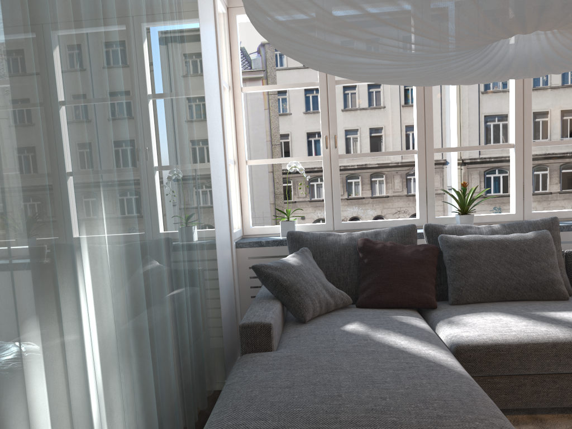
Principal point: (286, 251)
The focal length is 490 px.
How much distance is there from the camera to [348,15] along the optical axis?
105 centimetres

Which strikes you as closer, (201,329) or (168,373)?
(168,373)

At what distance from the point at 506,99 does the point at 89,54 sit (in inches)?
2120

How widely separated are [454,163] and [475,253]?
25.5 m

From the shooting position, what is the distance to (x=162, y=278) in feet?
6.04

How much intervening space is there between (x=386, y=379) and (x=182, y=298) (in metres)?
0.90

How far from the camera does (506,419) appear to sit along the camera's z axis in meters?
1.49

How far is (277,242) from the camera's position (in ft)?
11.2

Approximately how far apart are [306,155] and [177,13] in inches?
2313

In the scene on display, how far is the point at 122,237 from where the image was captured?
4.89 feet

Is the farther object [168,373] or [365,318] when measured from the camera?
[365,318]

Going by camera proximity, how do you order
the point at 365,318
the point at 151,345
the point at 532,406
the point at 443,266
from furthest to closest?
the point at 443,266 → the point at 365,318 → the point at 532,406 → the point at 151,345

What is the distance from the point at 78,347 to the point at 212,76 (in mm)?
2166

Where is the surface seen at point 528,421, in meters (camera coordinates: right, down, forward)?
(1.12, 0.79, 2.28)

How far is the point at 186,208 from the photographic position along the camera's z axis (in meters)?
2.22

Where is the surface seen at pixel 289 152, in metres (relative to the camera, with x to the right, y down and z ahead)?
(0.38, -12.19, 60.53)

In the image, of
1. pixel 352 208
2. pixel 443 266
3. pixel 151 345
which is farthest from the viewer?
pixel 352 208

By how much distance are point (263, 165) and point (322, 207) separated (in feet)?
28.9

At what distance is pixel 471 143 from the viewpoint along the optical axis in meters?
50.4

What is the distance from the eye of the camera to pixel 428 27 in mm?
1047

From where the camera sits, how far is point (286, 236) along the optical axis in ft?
10.4

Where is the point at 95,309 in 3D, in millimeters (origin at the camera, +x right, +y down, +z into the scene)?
(-499, 151, 1295)

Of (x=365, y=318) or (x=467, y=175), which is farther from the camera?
(x=467, y=175)
